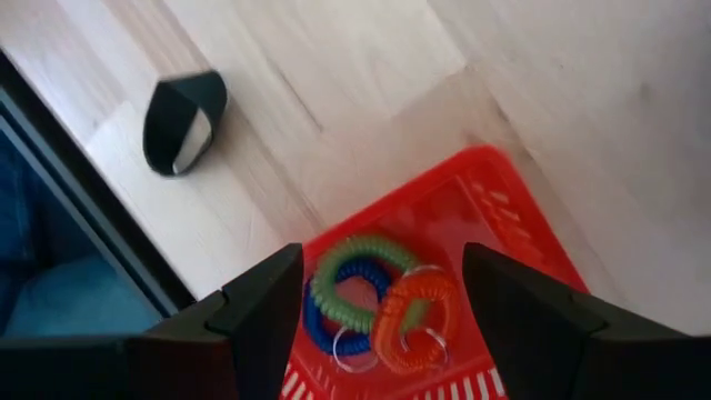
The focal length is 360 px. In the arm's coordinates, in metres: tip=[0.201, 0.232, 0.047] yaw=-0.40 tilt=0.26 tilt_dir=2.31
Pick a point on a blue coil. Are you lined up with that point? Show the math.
Blue coil: pixel (361, 267)
Where the gripper would land: (407, 208)
Offset right in the picture: about -0.020 m
Offset up in the picture: about -0.026 m
Picture right, in the arm's axes = (cos(yaw), sin(yaw)) = (cos(-0.40), sin(-0.40)) = (0.921, -0.389)
Picture up, in the arm's axes = (-sin(yaw), cos(yaw)) = (0.389, 0.921)
Move = offset right * picture right + offset up * picture up = -0.020 * (0.921, -0.389) + (-0.026) * (0.389, 0.921) = (-0.029, -0.016) m
New position = tip + move = (0.201, 0.232) + (-0.029, -0.016) = (0.172, 0.216) m
Distance to move = sqrt((-0.029)^2 + (-0.016)^2) = 0.033 m
Lined up (within 0.02 m)? 0.033 >= 0.02, so no
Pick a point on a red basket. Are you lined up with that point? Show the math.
Red basket: pixel (464, 203)
Where the gripper would land: (407, 208)
Offset right in the picture: about 0.024 m
Offset up in the picture: about 0.004 m
Picture right, in the arm's axes = (cos(yaw), sin(yaw)) = (cos(-0.40), sin(-0.40)) = (0.921, -0.389)
Picture up, in the arm's axes = (-sin(yaw), cos(yaw)) = (0.389, 0.921)
Move = offset right * picture right + offset up * picture up = 0.024 * (0.921, -0.389) + 0.004 * (0.389, 0.921) = (0.024, -0.006) m
New position = tip + move = (0.201, 0.232) + (0.024, -0.006) = (0.225, 0.226) m
Distance to move = sqrt(0.024^2 + (-0.006)^2) = 0.025 m
Lined up (within 0.02 m)? 0.025 >= 0.02, so no
